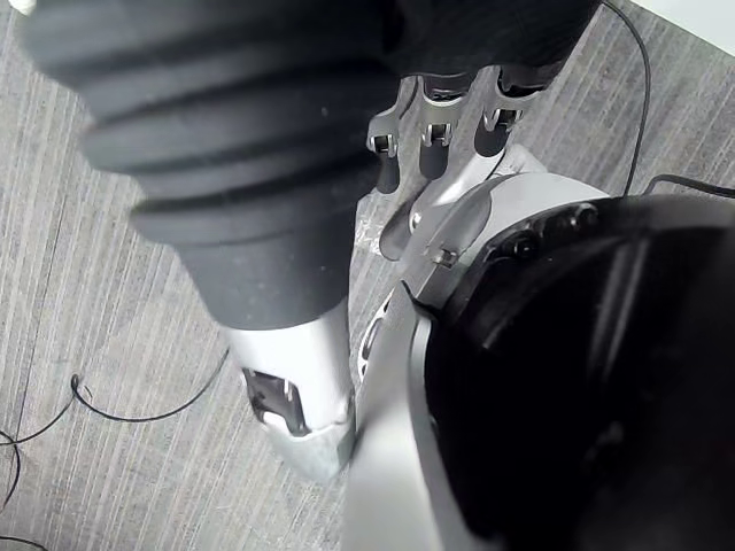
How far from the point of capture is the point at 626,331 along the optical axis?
0.100m

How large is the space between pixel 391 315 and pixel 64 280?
82.4 cm

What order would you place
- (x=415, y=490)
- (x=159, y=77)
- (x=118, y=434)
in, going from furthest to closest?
(x=118, y=434), (x=415, y=490), (x=159, y=77)

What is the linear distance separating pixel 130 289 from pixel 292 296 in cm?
76.6

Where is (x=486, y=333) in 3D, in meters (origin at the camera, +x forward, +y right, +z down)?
(0.110, 0.041, 0.014)

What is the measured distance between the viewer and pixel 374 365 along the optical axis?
4.33 inches

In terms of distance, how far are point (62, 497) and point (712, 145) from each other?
1.487 m

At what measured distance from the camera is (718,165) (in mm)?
578

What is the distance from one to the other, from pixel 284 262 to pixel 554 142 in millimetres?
663

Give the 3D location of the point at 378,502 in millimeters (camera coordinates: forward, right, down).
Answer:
(83, 5, 51)

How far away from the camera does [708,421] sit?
78mm

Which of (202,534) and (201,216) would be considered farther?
(202,534)

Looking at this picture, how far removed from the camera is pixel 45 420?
2.465 ft

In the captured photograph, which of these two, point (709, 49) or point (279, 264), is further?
point (709, 49)

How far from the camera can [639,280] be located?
9.9 centimetres

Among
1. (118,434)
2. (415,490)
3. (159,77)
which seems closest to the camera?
(159,77)

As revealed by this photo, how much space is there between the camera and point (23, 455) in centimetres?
77.0

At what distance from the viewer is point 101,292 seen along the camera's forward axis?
2.272 ft

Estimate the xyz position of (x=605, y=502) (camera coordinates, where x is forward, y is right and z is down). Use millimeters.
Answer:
(86, 62, 53)

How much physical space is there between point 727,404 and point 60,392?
0.996 meters

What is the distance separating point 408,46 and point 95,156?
0.178 ft

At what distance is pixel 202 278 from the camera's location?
63 mm

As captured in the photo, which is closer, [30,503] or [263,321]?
[263,321]
